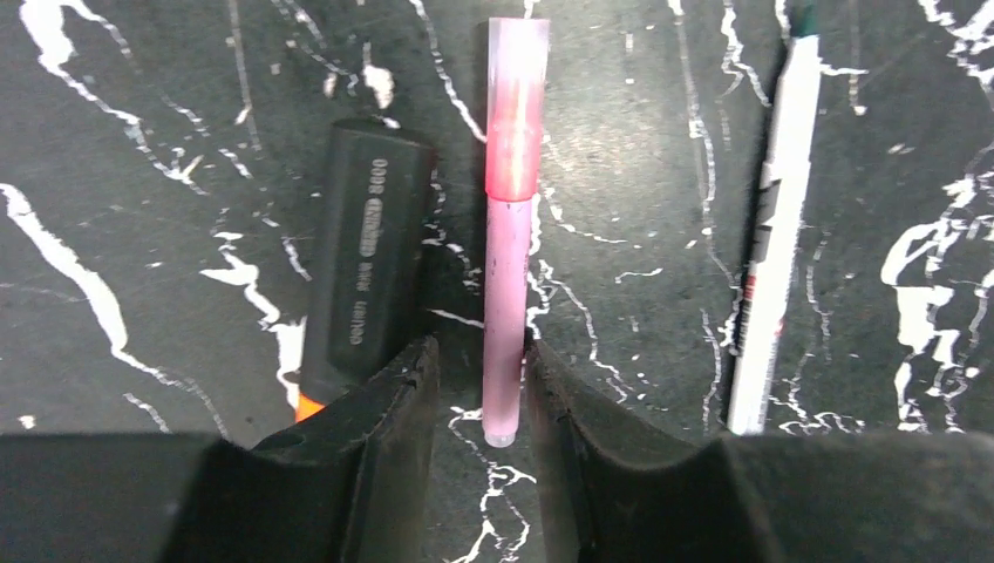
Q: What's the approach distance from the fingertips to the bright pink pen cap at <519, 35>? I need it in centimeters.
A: 2.6 centimeters
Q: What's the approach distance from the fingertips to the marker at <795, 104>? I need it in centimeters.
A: 3.1 centimeters
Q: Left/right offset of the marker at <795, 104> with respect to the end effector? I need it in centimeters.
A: right by 7.8 centimeters
